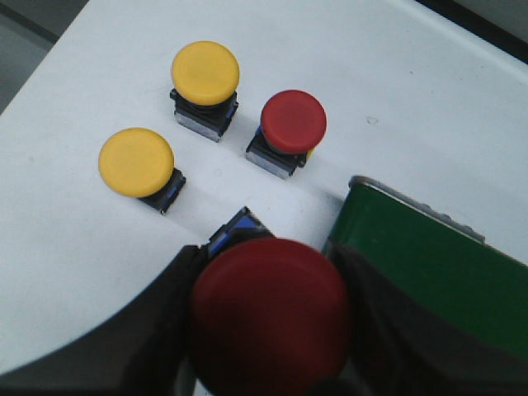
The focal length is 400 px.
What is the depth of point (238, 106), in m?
0.308
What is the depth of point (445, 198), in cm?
31.4
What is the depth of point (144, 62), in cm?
30.5
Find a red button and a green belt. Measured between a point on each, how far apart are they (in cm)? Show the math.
Red button: pixel (269, 313), depth: about 9.4 cm
Green belt: pixel (429, 264), depth: about 22.8 cm
Gap in the image plane: about 9.3 cm
Depth gap = 22.8 - 9.4 = 13.4 cm
Total distance = sqrt(gap in the image plane^2 + depth gap^2) = sqrt(9.3^2 + 13.4^2) = 16.3 cm
